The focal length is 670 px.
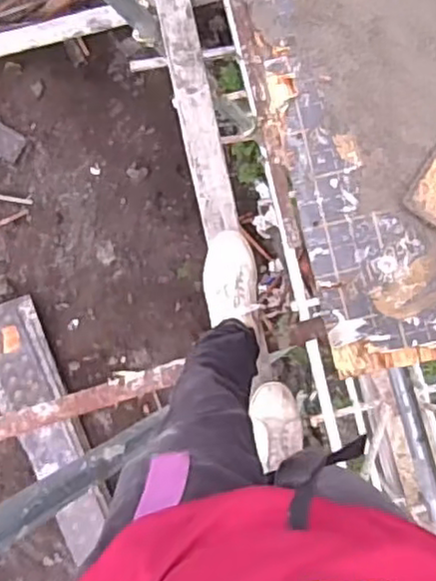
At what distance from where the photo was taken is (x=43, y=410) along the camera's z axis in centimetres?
148.1

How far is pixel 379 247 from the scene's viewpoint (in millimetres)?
691

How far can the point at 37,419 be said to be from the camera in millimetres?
1474

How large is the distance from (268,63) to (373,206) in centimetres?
18.9

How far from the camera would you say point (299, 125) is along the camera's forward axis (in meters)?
0.70

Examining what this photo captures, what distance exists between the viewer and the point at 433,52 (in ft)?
2.23

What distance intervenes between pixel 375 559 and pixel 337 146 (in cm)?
40.3

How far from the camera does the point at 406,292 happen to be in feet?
2.26

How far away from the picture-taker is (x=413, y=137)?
678 millimetres

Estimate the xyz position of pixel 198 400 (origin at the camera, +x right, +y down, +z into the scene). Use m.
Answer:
(-0.022, 0.138, 0.888)

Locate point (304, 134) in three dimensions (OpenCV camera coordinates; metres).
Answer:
(0.093, -0.167, 0.698)

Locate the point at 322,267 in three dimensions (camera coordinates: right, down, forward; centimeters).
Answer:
(11.2, -2.6, 70.1)

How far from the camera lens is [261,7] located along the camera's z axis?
27.24 inches

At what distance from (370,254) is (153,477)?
312 mm

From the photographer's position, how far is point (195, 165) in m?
1.40

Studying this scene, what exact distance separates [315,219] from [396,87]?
16.5cm
